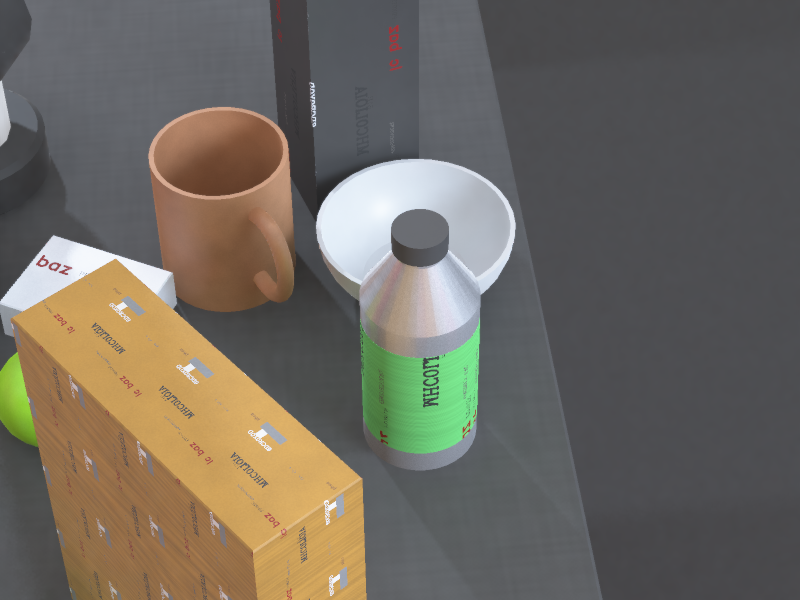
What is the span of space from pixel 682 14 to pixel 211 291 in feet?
4.498

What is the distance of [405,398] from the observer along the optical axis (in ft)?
3.416

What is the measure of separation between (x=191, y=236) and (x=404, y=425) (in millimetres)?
180

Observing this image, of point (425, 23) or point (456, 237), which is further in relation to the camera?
point (425, 23)

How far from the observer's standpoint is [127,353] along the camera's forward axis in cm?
85.2

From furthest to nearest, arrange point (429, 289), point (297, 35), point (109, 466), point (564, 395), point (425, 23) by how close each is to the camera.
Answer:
point (564, 395) > point (425, 23) > point (297, 35) > point (429, 289) > point (109, 466)

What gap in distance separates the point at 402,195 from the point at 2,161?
254 millimetres

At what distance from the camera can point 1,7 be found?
1.181m

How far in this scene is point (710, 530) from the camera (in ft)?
6.033

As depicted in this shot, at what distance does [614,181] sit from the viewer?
218.5 cm

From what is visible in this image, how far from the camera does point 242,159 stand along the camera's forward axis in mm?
1187

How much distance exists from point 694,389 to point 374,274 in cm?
100.2

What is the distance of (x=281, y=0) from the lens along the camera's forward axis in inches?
45.21

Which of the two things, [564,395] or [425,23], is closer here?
[425,23]

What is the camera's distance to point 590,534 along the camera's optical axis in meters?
1.837

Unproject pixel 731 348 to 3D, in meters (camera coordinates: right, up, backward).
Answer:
(0.345, -0.051, -2.004)

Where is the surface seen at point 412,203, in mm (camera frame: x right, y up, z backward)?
(8, 61, -1209)
